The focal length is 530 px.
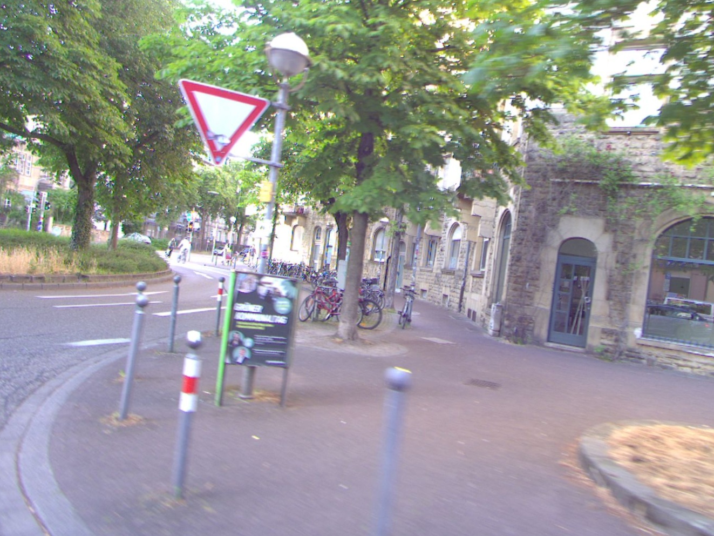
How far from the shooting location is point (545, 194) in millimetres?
13078

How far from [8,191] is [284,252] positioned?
37574 millimetres

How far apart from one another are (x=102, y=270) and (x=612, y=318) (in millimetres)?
14895

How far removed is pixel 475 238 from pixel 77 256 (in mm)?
13445

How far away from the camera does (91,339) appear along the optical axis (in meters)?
8.11

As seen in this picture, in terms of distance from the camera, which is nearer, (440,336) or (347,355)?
(347,355)

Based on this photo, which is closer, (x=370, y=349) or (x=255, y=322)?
(x=255, y=322)

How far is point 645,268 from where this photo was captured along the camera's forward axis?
11768 millimetres

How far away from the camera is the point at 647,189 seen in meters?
11.8

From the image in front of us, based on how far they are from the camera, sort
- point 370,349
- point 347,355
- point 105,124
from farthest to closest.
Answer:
point 105,124, point 370,349, point 347,355

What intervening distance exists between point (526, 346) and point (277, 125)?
9.42m

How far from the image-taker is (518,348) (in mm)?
12346

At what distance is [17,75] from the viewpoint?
1334 cm

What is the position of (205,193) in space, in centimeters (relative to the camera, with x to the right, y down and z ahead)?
(-2171, -1049, 8115)

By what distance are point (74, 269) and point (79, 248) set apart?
17.0 ft

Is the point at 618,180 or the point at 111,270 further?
the point at 111,270

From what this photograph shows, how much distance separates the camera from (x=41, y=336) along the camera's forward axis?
787cm

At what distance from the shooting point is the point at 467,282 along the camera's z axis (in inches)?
819

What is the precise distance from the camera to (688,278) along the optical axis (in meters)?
15.4

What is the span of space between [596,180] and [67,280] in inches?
541

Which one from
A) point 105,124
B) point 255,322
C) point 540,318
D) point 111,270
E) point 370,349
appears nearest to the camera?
point 255,322

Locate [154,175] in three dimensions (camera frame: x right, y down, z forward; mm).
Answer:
(-8529, -3766, 24032)

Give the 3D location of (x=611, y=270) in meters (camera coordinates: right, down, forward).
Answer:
(6.07, 0.05, 12.08)
